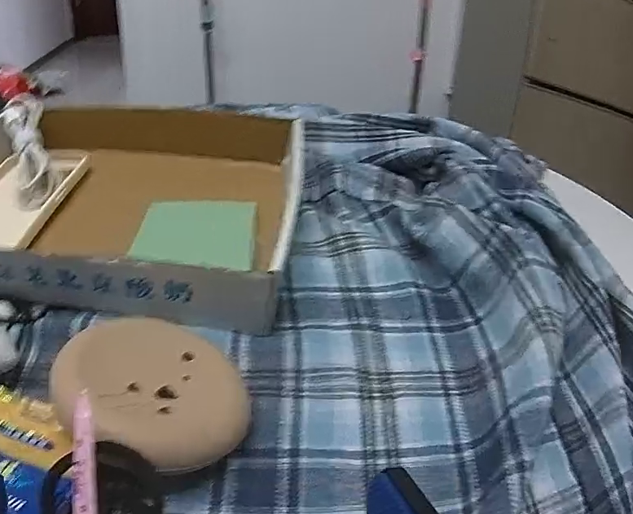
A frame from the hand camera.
**Question:** Nearer to camera: point [287, 119], or point [12, 393]? Reply in plain English.
**Answer:** Point [12, 393] is nearer the lens.

**Question:** So how far away from us is point [315, 478] in this picture (meters)? Reply in plain English.
**Answer:** Its depth is about 0.185 metres.

**Question:** Could you tell me how far apart point [12, 24] and point [566, 480] really are (meters)? Reply in plain English.
**Answer:** Looks like 3.576 metres.

**Question:** Find the depth of point [12, 24]. (Unit: meters) Reply in plain English.
**Answer:** 2.619 metres from the camera.

**Question:** Looking at this photo, what's the depth of point [415, 163] (meters)? Reply in plain English.
**Answer:** Around 0.375 metres.

**Question:** In this picture, how far from the camera is point [415, 129] (meters)? Reply in plain English.
**Answer:** Roughly 0.412 metres from the viewpoint.

